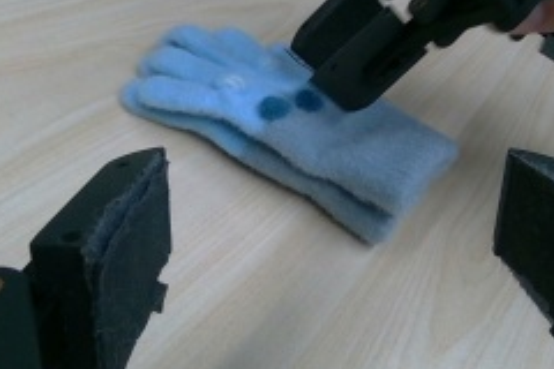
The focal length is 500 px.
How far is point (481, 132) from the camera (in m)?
0.293
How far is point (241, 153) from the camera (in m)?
0.200
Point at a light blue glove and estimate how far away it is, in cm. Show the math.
Pixel: (220, 86)
Edge pixels: (156, 50), (419, 195)
Size in the image = sqrt((419 - 156)^2 + (195 - 50)^2) = 300 px
Real size: about 12.9 cm
Distance = focal length * real size / size in the image = 500 * 12.9 / 300 = 21.5 cm
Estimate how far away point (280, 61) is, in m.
0.237
